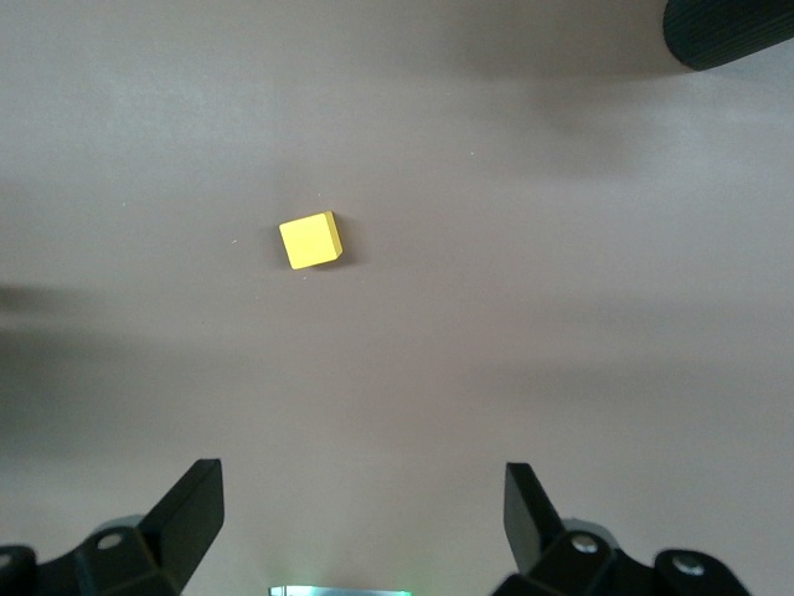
> Am I, at my fingertips, closer than 0.76 metres to the cube at (312, 240)? True or false?
True.
